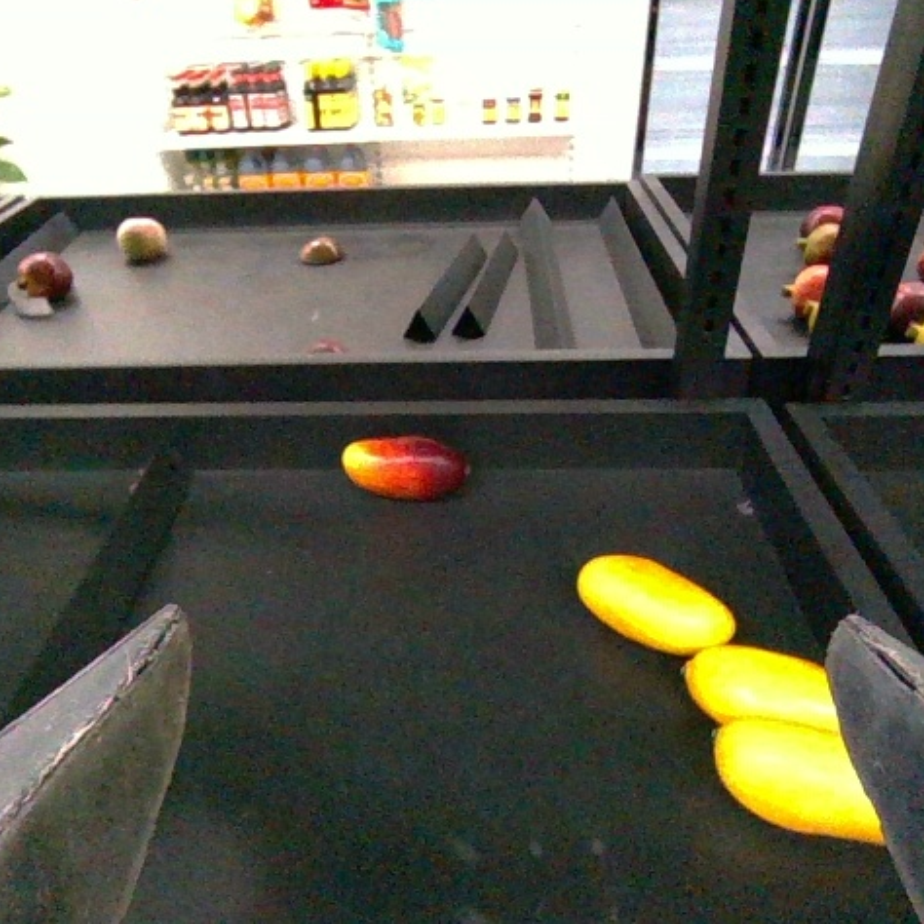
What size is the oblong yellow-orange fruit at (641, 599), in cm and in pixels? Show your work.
True size ~ 12.4 cm
Opposite edges: (581, 569), (724, 641)
Size in the image = sqrt((724 - 581)**2 + (641 - 569)**2) = 160 px
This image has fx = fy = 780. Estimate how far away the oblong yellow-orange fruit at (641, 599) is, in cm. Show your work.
Distance from the camera = focal length * true size / size in the image = 780 * 12.4 / 160 = 60.5 cm
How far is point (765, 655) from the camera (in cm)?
55.0
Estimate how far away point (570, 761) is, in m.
0.54
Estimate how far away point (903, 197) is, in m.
0.69
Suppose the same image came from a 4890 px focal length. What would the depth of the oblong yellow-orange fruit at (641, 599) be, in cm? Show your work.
Distance from the camera = focal length * true size / size in the image = 4890 * 12.4 / 160 = 379.0 cm
